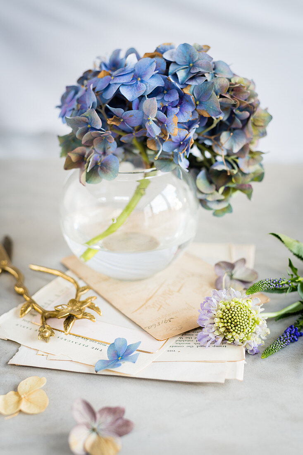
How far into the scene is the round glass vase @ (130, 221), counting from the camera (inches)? Its depth is about 20.0in.
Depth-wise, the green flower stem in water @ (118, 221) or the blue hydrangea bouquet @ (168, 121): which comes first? The blue hydrangea bouquet is nearer the lens.
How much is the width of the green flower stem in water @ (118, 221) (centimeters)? My estimate is 0.7cm.
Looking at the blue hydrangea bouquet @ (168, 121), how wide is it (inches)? Around 6.1in across.
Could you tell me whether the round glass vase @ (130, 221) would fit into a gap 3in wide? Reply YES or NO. NO
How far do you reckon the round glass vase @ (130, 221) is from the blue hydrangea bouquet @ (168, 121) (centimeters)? My estimate is 10.4cm.
